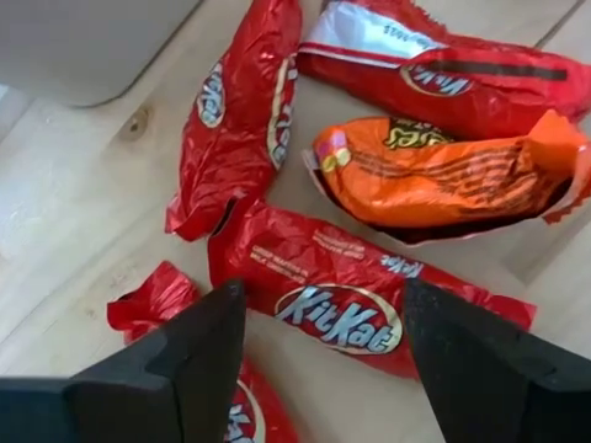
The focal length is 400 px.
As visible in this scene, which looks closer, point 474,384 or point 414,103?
point 474,384

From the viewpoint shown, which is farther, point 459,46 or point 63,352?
point 63,352

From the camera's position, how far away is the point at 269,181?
119mm

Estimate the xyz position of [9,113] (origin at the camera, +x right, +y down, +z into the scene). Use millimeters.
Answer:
(-102, -38, 140)

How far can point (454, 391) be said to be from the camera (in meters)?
0.080

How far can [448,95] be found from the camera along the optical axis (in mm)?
108

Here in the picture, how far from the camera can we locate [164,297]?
122 millimetres

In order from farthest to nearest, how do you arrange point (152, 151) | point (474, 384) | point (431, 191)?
point (152, 151), point (431, 191), point (474, 384)

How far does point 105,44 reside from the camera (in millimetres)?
110

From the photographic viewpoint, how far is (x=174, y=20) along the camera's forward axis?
12.7 cm

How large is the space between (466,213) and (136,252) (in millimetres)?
102

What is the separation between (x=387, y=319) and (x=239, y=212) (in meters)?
0.050

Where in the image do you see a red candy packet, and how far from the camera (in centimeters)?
(366, 289), 10.9 centimeters

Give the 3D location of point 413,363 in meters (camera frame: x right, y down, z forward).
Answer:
(0.033, 0.040, 0.111)

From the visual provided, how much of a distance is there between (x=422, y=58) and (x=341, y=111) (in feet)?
0.093

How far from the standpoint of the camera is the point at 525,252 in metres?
0.118

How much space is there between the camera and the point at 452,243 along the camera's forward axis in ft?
0.395

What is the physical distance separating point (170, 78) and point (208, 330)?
9.4 cm
